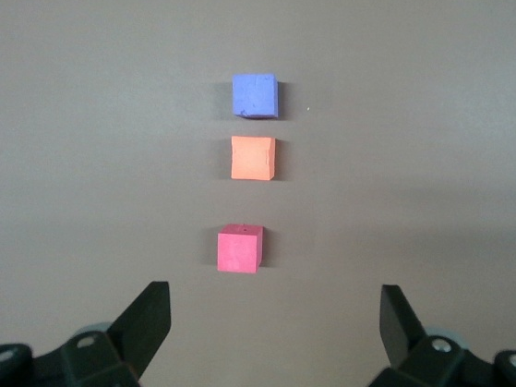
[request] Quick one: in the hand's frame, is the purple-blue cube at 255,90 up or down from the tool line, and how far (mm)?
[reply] up: 144
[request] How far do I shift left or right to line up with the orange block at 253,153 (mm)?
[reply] left: 57
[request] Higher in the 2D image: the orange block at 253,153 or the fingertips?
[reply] The orange block at 253,153.
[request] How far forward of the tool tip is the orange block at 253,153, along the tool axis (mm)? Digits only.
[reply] 372
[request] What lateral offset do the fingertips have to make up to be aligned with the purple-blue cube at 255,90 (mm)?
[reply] left: 53
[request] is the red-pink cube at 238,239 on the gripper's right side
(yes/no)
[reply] No.
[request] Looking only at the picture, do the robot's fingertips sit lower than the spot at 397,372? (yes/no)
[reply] No.
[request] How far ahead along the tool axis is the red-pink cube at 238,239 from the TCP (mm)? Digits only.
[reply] 374
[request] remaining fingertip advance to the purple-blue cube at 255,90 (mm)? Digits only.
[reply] 372
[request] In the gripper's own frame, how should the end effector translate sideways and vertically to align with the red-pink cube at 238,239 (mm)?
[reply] left: 81, then down: 78
